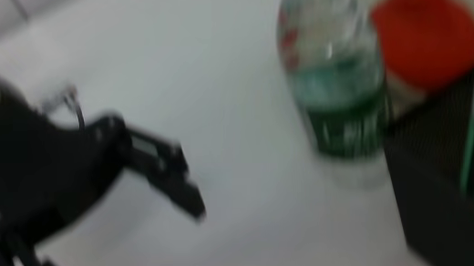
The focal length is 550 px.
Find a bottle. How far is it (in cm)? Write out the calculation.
Position in the image: (331, 57)
Opposite edges: (281, 62), (375, 30)
Span in the image = √((375 − 281)² + (62 − 30)²) = 99 px
Physical span ≈ 5.7 cm
Distance = focal length × physical span / span in the image = 550 × 5.7 / 99 = 31.7 cm
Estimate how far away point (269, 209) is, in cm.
36.9
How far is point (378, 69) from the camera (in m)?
0.331
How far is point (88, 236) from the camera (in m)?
0.408
